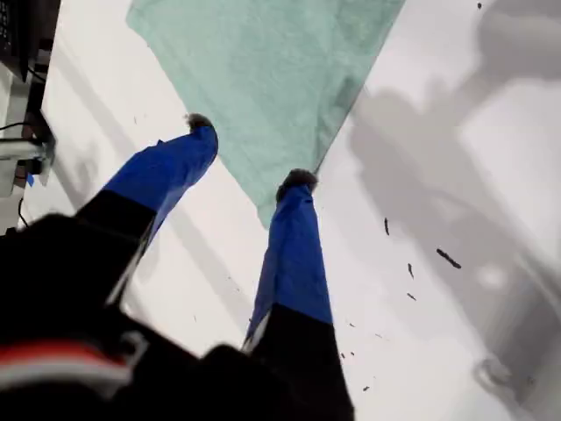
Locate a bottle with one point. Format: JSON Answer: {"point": null}
